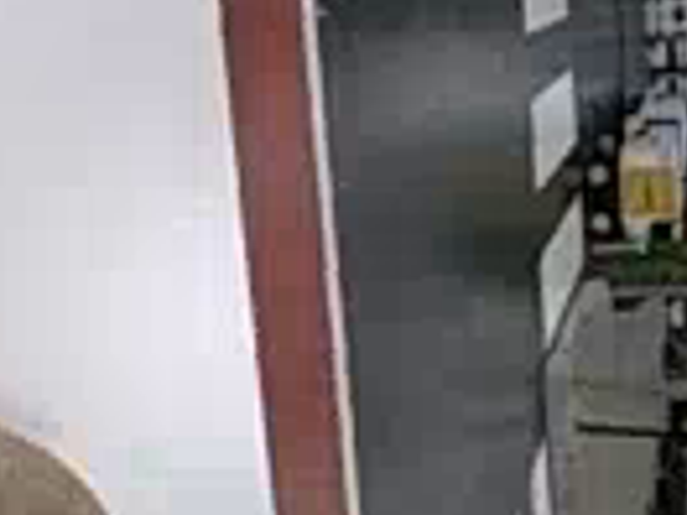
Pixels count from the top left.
[request] Does pixel (418, 325) lie farther from the camera than pixel (346, 158)?
[reply] yep
[request] Does pixel (455, 507) lie farther from the camera than pixel (96, 319)?
[reply] yep
[request] Does pixel (502, 80) lie farther from the camera than pixel (444, 319)?
[reply] yep
[request] Using depth, how far is pixel (502, 80) from pixel (418, 325)? Measure in cm. Tell me briefly.
[reply] The distance is about 210 cm.
[request] Pixel (346, 158) is how far from pixel (132, 345)? Measure in cm. Tell me briefly.
[reply] The distance is about 295 cm.
[request] If I drew a straight line from pixel (96, 319) to pixel (444, 319), how long would it be? Measure in cm. Tell me briefly.
[reply] Approximately 420 cm.
[request] What's the range from the camera to pixel (132, 345)? Measure in cm. Tell me briefly.
[reply] 51 cm from the camera.
